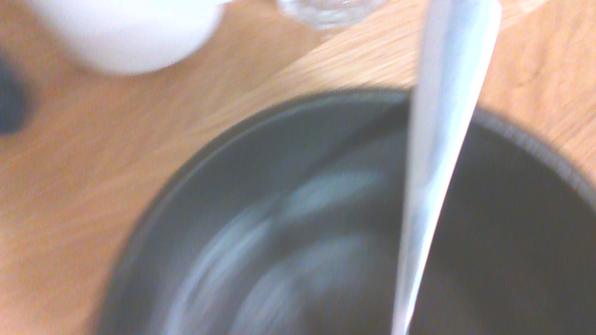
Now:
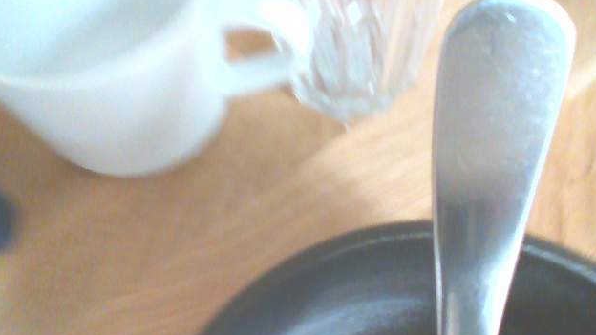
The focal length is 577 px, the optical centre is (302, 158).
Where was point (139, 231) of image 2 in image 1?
[138, 123]
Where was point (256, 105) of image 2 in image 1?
[244, 15]
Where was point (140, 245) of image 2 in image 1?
[139, 135]
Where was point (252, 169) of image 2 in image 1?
[240, 72]
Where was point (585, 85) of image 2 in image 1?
[542, 3]
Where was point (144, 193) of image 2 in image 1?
[142, 90]
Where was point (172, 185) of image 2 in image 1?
[167, 84]
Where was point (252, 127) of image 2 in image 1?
[240, 35]
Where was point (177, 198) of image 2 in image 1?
[172, 96]
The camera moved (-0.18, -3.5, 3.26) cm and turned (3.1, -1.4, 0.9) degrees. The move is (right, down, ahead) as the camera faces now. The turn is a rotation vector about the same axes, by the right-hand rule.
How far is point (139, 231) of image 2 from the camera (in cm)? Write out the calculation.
In image 1: (138, 123)
Lens distortion: small
Corrected for the turn = (138, 123) rotated by (-3.1, 1.4, -0.9) degrees = (153, 157)
Parallax in y = 157 - 231 = -74 px
Pixels from centre = 157 - 158 = -1 px
Depth = (focal length * move down - pixels from centre * move ahead) / parallax = (577 * (-3.5) - (-1) * 3.26) / (-74) = (-2019.5 - (-3.26)) / (-74) = -2016.24 / (-74) = 27.2 cm
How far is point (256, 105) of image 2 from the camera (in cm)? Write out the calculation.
In image 1: (244, 15)
Lens distortion: small
Corrected for the turn = (244, 15) rotated by (-3.1, 1.4, -0.9) degrees = (257, 49)
Parallax in y = 49 - 105 = -56 px
Pixels from centre = 49 - 158 = -109 px
Depth = (focal length * move down - pixels from centre * move ahead) / parallax = (577 * (-3.5) - (-109) * 3.26) / (-56) = (-2019.5 - (-355.34)) / (-56) = -1664.16 / (-56) = 29.7 cm
